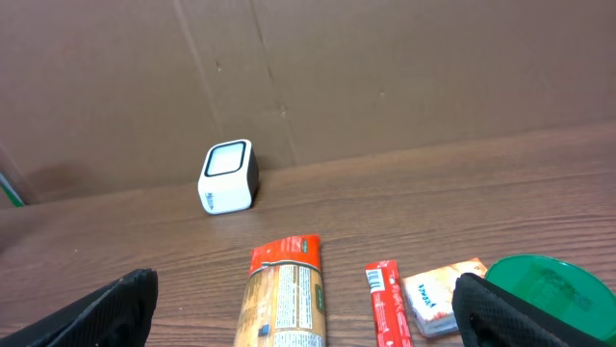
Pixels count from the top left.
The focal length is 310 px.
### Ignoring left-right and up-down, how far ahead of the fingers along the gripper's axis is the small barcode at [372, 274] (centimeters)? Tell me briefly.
Something like 18.2 cm.

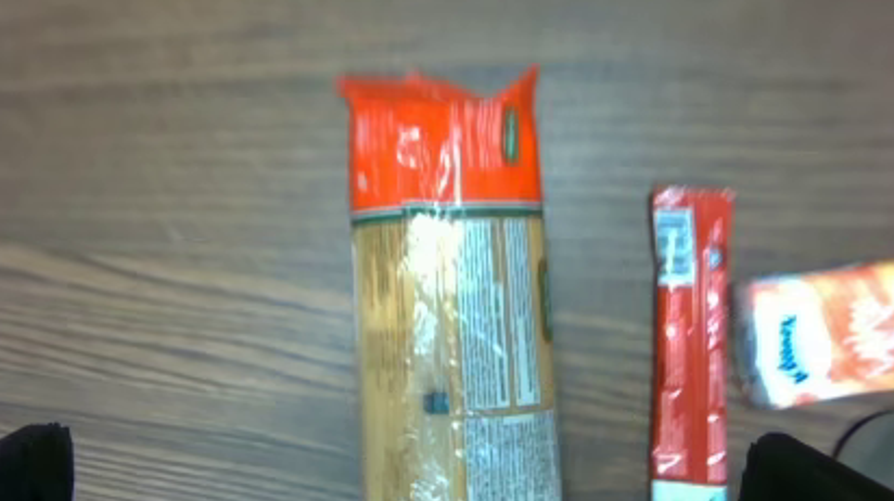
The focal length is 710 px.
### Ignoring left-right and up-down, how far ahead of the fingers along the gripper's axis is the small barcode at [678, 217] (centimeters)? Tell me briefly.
Something like 20.6 cm.

